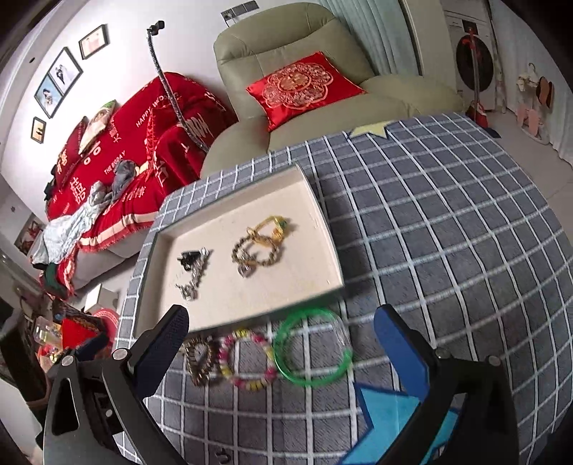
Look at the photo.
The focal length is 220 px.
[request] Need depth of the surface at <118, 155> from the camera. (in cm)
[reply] The depth is 125.8 cm.
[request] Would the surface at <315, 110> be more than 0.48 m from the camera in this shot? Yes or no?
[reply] yes
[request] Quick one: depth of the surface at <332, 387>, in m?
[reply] The surface at <332, 387> sits about 0.162 m away.
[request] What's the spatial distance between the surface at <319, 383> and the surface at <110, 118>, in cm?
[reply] About 197.1 cm.
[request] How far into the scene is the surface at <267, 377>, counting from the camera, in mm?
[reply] Its depth is about 184 mm.
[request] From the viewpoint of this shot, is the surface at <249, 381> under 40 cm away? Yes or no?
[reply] yes
